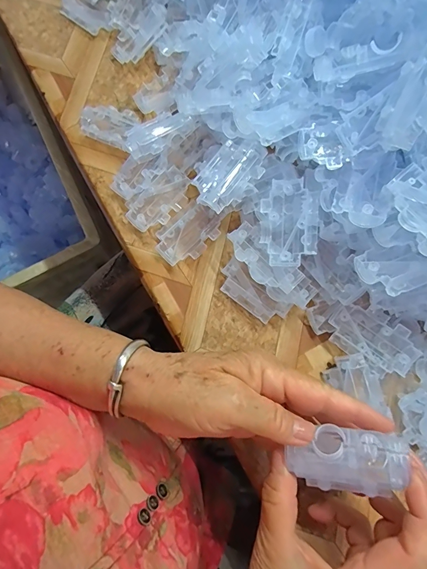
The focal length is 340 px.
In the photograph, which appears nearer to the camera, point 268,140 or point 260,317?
point 268,140

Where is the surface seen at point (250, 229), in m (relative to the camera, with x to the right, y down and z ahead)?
(0.032, -0.048, 0.294)

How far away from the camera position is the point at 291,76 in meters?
0.267

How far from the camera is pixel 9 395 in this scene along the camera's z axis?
0.676ft

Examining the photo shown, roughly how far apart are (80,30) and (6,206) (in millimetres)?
570

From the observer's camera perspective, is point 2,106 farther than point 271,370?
Yes

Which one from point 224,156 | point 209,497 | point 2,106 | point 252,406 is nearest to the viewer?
point 252,406

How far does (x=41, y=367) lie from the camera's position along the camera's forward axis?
236mm

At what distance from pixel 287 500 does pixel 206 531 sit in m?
0.240

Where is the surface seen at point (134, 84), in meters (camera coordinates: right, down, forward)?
(-0.085, -0.215, 0.350)

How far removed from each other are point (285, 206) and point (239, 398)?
6.26 inches

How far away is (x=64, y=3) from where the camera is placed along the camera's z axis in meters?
0.351

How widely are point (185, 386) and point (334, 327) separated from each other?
0.150m

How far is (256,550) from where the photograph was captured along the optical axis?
224 mm

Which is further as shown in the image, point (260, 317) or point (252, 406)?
point (260, 317)

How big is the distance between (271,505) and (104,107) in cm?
37.3

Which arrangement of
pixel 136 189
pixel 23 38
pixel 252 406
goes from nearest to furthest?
pixel 252 406, pixel 136 189, pixel 23 38

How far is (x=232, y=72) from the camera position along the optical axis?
263 millimetres

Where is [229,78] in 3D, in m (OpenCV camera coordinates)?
(0.013, -0.166, 0.265)

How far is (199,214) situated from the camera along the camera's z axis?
32.5 cm

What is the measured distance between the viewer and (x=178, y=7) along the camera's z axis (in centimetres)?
34.2

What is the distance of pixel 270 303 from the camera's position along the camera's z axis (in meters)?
0.314

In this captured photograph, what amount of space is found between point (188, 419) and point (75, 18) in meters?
0.425
